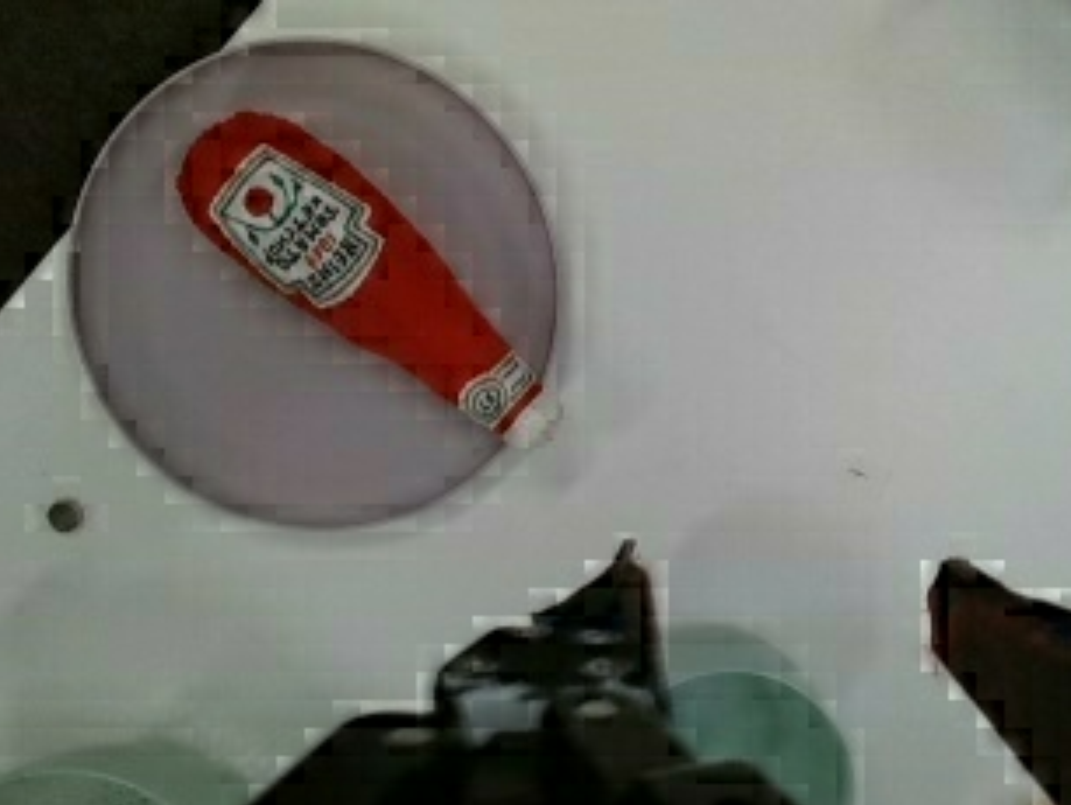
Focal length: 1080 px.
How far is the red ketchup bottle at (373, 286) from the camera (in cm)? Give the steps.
Real span ≈ 5.8 cm
Opposite edges: (340, 333), (416, 228)
Span in pixels = √((416 - 340)² + (333 - 228)²) = 130 px
Depth = focal length · real span / span in pixels = 1080 · 5.8 / 130 = 48.2 cm
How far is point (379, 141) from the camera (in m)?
0.488
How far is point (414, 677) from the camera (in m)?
0.535
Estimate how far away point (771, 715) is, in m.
0.544
